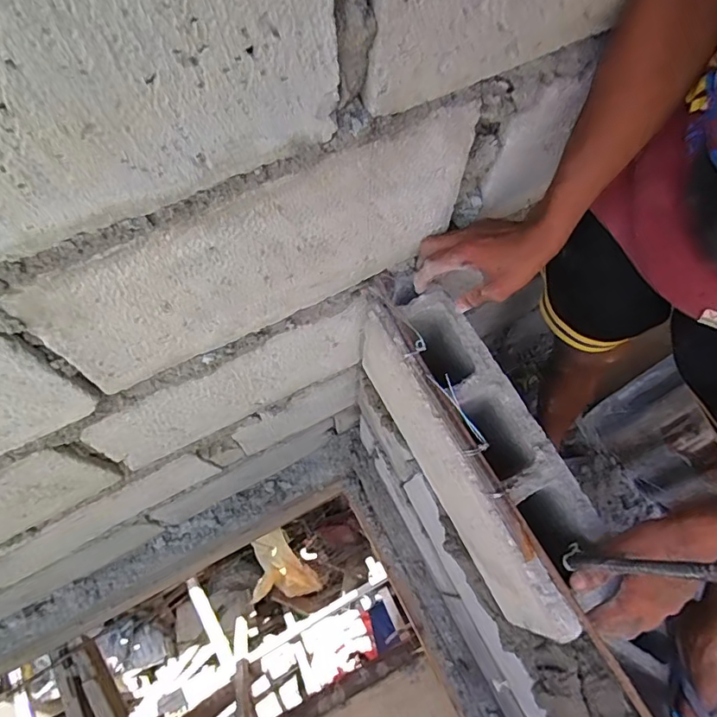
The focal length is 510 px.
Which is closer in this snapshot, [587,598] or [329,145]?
[329,145]

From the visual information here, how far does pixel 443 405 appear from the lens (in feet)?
1.717

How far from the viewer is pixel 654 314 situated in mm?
654

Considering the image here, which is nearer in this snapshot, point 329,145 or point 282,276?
point 329,145

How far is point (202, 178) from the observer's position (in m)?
0.329

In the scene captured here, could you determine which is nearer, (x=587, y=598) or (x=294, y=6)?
(x=294, y=6)

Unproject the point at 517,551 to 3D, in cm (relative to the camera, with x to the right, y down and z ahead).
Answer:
(15.4, 18.6, 48.9)

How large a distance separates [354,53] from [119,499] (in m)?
0.704

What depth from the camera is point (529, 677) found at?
651mm

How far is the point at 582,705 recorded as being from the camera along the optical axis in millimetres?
606

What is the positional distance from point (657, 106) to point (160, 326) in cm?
44.5

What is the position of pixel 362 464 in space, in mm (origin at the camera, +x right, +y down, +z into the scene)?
(9, 243, 1161)

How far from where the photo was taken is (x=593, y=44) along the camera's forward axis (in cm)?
42.7

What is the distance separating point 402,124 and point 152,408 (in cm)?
40.6

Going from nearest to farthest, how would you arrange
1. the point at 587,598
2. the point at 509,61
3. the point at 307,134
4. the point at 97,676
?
1. the point at 307,134
2. the point at 509,61
3. the point at 587,598
4. the point at 97,676

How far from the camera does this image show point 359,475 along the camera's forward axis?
117.4 cm

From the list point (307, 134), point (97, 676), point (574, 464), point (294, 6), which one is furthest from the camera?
point (97, 676)

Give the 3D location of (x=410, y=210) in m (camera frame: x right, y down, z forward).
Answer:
(0.051, -0.145, 0.494)

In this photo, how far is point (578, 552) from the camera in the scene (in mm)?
491

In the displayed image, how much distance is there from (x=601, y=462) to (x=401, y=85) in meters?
0.976

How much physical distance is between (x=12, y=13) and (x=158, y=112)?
0.077 m

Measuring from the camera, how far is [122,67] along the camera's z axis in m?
0.250

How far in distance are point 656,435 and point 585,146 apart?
2.781ft
